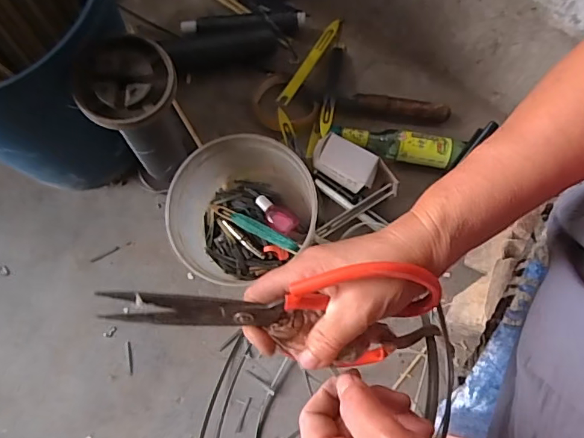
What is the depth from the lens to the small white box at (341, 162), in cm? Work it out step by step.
Edge pixels: (315, 147), (374, 180)
Physical span across the line of sight ≈ 8.5 cm
Span in the image = √((374 - 315)² + (180 - 147)²) = 68 px
Focal length ≈ 480 px
Depth = focal length × physical span / span in the image = 480 × 8.5 / 68 = 60.0 cm
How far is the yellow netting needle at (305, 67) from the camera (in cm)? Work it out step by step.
Edge pixels: (341, 19), (279, 103)
Physical span across the line of sight ≈ 14.6 cm
Span in the image = √((341 - 279)² + (103 - 19)²) = 104 px
Depth = focal length × physical span / span in the image = 480 × 14.6 / 104 = 67.4 cm
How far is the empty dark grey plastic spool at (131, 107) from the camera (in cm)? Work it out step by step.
Edge pixels: (91, 46), (186, 158)
Physical span across the line of sight ≈ 16.2 cm
Span in the image = √((186 - 91)² + (158 - 46)²) = 147 px
Depth = focal length × physical span / span in the image = 480 × 16.2 / 147 = 52.9 cm
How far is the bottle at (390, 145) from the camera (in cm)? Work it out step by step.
Edge pixels: (333, 132), (462, 153)
Physical span across the line of sight ≈ 17.1 cm
Span in the image = √((462 - 333)² + (153 - 132)²) = 131 px
Depth = focal length × physical span / span in the image = 480 × 17.1 / 131 = 62.7 cm
